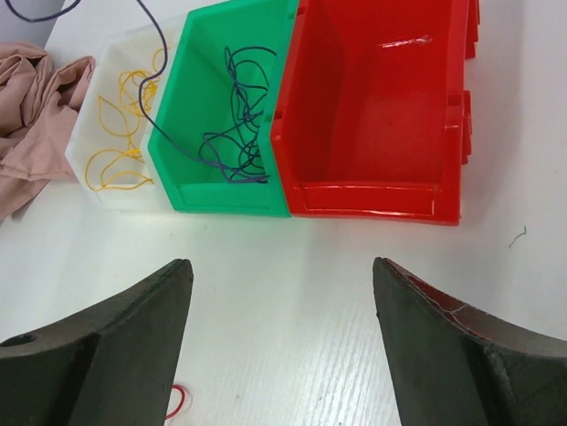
[request] How far forward of the tool tip is the red bin seen at column 370, row 136, along the tool axis? Measure in cm. Round it. Leave out the unit.
[reply] 18
[request] Please report the left/right offset of the red bin seen at column 370, row 136 from the gripper. Measure in cm. Round it. Leave out the unit. Positive means right.
[reply] 7
